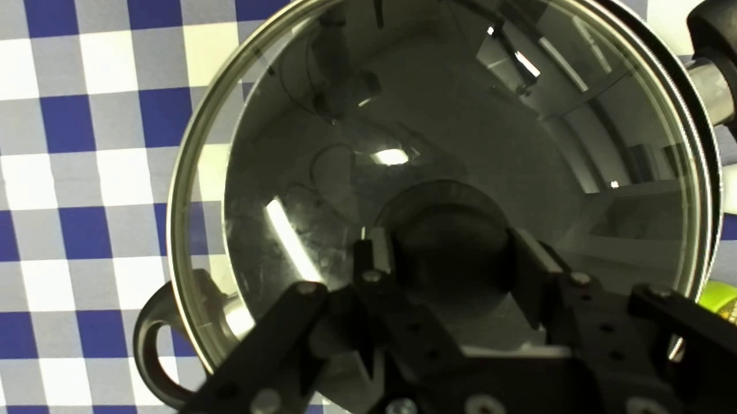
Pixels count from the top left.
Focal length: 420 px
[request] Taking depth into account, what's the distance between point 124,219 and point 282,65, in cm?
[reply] 22.4 cm
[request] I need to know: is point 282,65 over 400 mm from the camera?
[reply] no
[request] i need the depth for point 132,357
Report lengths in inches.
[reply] 14.2 in
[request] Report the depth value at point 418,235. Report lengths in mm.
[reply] 151 mm
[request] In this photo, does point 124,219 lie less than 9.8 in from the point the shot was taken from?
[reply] no
